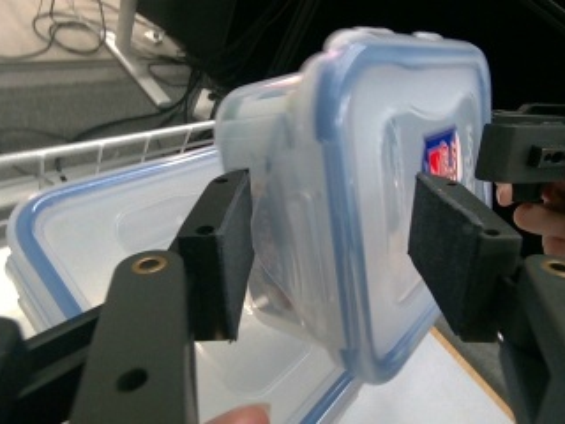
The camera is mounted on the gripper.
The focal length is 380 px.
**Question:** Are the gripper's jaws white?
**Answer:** No, they're black.

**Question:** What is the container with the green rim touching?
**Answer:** No green rim; the rims are blue.

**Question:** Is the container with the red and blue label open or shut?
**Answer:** Shut, with its lid on.

**Question:** Depth reading at point 230,387? Tell me briefly.
**Answer:** The camera is 121 millimetres from point 230,387.

